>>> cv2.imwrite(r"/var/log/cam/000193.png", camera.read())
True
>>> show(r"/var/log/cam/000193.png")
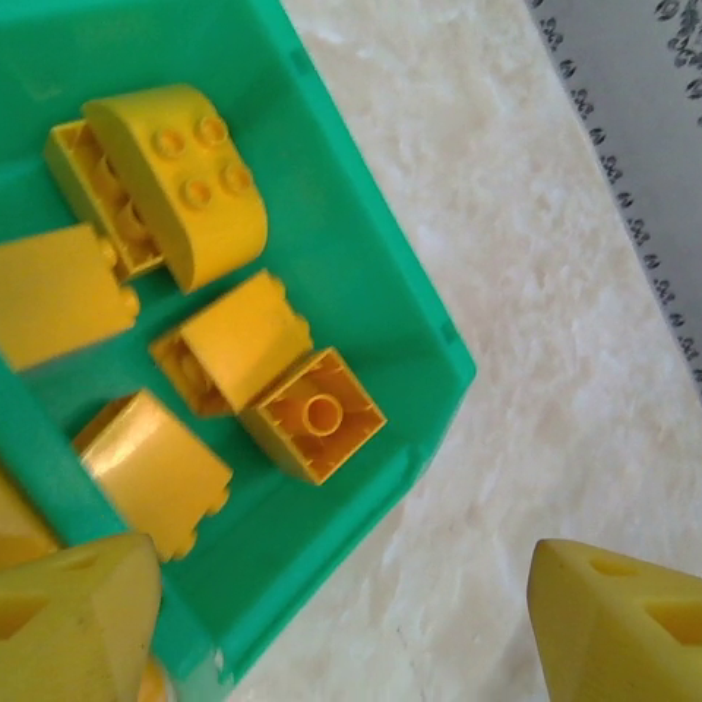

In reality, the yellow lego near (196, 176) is 3.6 centimeters wide.
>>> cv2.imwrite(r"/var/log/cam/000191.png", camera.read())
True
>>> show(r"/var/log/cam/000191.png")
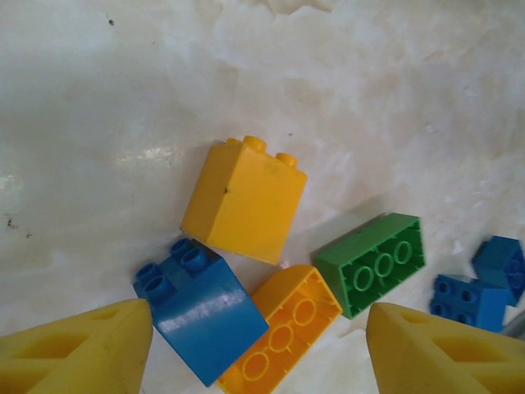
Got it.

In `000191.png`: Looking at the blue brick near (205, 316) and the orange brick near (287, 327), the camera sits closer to the blue brick.
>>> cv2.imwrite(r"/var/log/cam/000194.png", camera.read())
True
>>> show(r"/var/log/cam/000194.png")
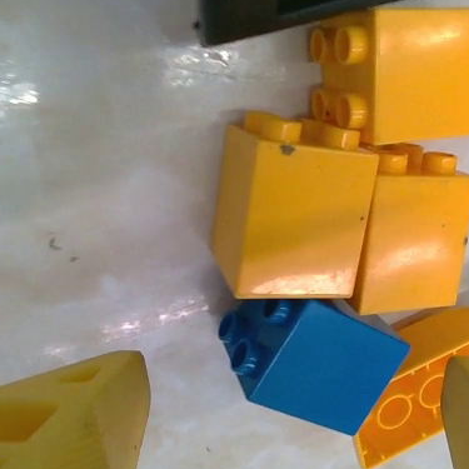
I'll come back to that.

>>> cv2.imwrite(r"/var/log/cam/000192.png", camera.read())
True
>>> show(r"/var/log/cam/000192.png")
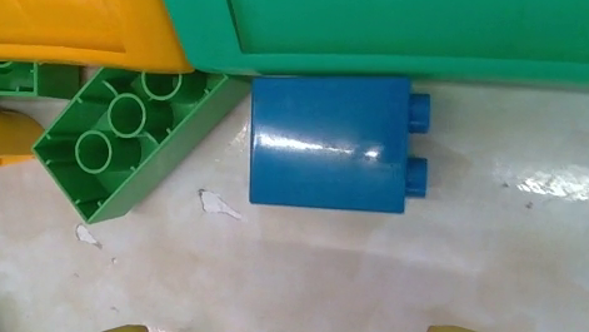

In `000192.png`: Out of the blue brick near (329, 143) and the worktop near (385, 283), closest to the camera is the blue brick.
